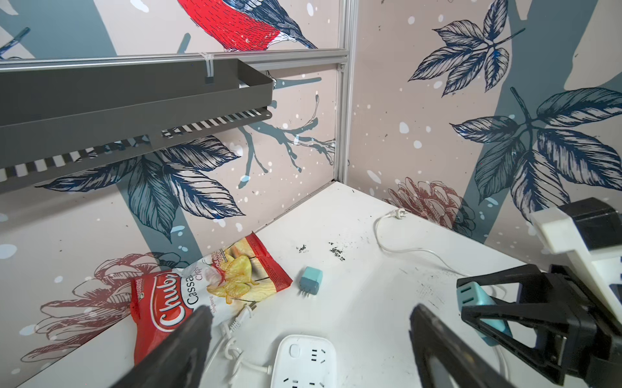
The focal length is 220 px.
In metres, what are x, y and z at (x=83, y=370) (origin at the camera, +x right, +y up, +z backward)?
(-0.382, -0.286, -0.368)

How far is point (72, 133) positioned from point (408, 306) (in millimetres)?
569

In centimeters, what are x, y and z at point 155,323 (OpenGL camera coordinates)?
(-26.0, -21.3, -37.0)

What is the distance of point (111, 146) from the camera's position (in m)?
0.253

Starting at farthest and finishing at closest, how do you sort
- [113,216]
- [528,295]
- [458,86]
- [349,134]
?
[349,134], [458,86], [113,216], [528,295]

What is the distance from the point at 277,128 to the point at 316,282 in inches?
15.73

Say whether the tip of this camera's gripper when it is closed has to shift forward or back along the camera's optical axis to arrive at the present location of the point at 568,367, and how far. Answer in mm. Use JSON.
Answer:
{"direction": "forward", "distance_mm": 90}

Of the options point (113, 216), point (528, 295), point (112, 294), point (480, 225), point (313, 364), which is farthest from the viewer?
point (480, 225)

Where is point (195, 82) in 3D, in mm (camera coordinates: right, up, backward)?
(-206, 178, -392)

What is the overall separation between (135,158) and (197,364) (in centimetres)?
44.5

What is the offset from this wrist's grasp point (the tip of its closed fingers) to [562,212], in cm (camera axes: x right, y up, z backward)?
(21.8, 3.2, -9.3)

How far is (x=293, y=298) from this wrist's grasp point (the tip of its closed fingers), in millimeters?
409

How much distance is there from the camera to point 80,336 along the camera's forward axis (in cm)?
41.8

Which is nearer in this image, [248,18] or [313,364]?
[313,364]

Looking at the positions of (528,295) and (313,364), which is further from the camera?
(313,364)

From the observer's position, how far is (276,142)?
2.102ft

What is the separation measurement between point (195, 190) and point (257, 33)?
1.205 feet

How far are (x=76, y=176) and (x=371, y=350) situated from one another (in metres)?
0.567

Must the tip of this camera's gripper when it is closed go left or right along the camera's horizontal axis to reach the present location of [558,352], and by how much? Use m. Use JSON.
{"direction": "right", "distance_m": 0.218}

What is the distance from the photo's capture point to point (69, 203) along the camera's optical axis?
359 millimetres

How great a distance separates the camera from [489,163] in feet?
1.792

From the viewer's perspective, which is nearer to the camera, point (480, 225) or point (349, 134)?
point (480, 225)

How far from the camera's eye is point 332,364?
0.341m

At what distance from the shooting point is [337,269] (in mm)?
526

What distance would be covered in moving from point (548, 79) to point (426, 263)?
1.392ft

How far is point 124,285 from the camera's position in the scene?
0.452 meters

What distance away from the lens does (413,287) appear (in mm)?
481
